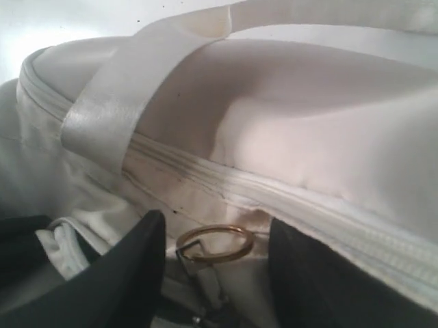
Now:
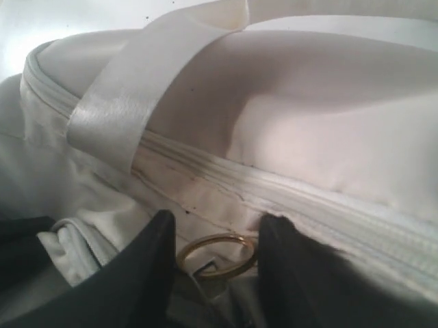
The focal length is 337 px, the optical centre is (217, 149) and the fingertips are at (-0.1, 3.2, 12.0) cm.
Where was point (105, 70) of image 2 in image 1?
[96, 76]
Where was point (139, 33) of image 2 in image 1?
[129, 41]
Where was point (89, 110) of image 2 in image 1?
[82, 113]
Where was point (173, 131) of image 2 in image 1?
[161, 134]
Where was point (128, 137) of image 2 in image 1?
[118, 140]
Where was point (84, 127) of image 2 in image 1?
[77, 130]
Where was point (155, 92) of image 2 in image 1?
[143, 97]
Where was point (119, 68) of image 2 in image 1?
[109, 74]
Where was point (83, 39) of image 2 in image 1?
[76, 46]
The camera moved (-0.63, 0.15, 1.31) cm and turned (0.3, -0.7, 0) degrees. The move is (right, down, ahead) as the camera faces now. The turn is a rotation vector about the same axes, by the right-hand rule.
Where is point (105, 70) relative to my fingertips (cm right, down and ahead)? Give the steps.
Same point in image 1: (96, 76)
Lens distortion: small
Corrected for the turn = (96, 76) rotated by (-0.3, 0.7, 0) degrees = (101, 78)
Parallax in y = 78 - 70 = 8 px, too small to triangulate
Depth ≈ 15.7 cm
Right of the camera = (x - centre x) * depth / focal length = (105 - 217) * 15.7 / 337 = -5.2 cm
Down from the camera = (y - centre y) * depth / focal length = (70 - 149) * 15.7 / 337 = -3.7 cm
From the fingertips = (right, down, depth) - fingertips = (-5.2, -3.7, 15.7) - (-0.1, 3.2, 12.0) = (-5.1, -6.9, 3.7) cm
If I closed now, would that point be between the fingertips? no
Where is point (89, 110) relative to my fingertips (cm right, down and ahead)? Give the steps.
Same point in image 1: (82, 113)
Lens distortion: small
Corrected for the turn = (82, 113) rotated by (-0.3, 0.7, 0) degrees = (87, 115)
Parallax in y = 115 - 110 = 5 px, too small to triangulate
Depth ≈ 15.4 cm
Right of the camera = (x - centre x) * depth / focal length = (89 - 217) * 15.4 / 337 = -5.8 cm
Down from the camera = (y - centre y) * depth / focal length = (110 - 149) * 15.4 / 337 = -1.8 cm
From the fingertips = (right, down, depth) - fingertips = (-5.8, -1.8, 15.4) - (-0.1, 3.2, 12.0) = (-5.7, -5.0, 3.4) cm
If I closed now, would that point be between the fingertips? no
